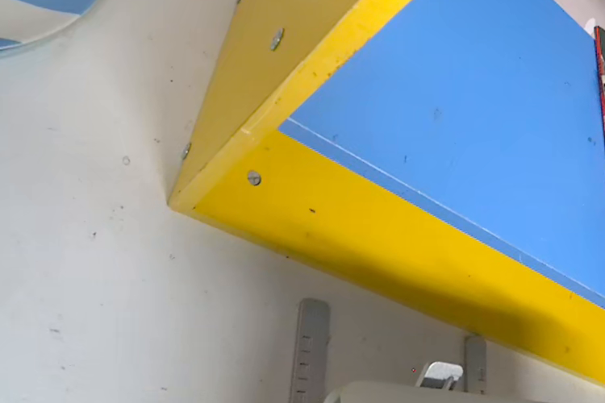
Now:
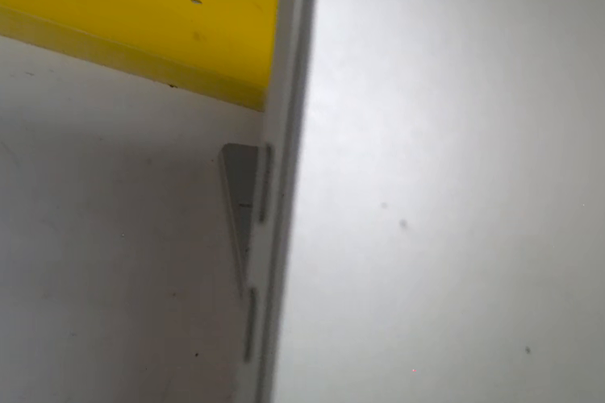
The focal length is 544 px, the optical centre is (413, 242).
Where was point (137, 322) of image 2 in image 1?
[241, 392]
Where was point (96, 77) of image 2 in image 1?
[252, 252]
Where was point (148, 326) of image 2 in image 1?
[245, 395]
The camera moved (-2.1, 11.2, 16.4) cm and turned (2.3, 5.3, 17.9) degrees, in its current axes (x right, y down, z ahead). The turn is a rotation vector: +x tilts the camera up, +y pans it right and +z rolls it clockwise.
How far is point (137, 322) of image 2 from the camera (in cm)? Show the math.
Match in image 1: (241, 392)
Lens distortion: small, but non-square pixels can throw off triangulation
Depth by eye ≈ 16.1 cm
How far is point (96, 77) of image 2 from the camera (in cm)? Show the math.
Match in image 1: (252, 252)
Lens distortion: small, but non-square pixels can throw off triangulation
Depth by eye ≈ 18.8 cm
